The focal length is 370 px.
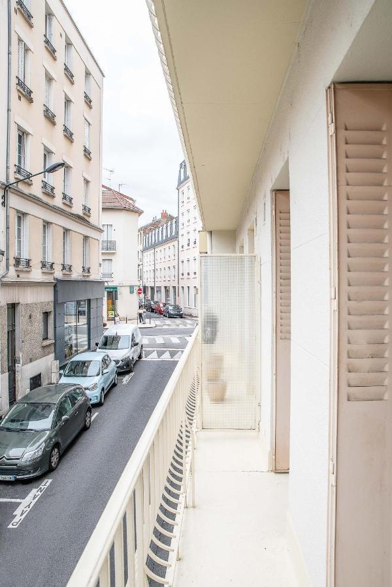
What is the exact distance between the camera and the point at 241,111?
3.39 metres

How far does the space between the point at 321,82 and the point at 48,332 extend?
44.2 ft

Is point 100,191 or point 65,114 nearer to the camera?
point 65,114

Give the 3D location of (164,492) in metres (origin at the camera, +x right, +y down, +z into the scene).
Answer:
(-0.19, 1.19, 2.21)

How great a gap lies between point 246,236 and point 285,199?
318 cm

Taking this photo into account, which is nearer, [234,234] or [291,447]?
[291,447]

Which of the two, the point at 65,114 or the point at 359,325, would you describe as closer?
the point at 359,325

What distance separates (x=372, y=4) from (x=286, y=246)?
107 inches

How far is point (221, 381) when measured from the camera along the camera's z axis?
5.30m

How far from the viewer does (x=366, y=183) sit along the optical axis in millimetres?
1893

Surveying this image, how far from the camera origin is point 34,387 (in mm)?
12219

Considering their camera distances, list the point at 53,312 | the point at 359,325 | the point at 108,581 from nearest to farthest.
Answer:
the point at 108,581 → the point at 359,325 → the point at 53,312

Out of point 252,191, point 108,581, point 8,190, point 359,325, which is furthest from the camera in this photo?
point 8,190

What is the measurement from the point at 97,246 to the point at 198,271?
15.3 m

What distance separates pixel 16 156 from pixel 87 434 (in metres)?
8.62

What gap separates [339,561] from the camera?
1.88 meters

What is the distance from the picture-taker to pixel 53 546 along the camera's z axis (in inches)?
186

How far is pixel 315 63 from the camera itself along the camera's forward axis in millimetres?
2125

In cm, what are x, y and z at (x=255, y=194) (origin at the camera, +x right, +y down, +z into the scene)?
(88, -145, 544)

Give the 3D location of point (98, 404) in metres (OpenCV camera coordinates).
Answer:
(-2.78, 3.17, 10.62)

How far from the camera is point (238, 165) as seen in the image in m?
4.98

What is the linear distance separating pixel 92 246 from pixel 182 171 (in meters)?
23.7

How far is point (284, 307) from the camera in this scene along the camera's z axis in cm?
405
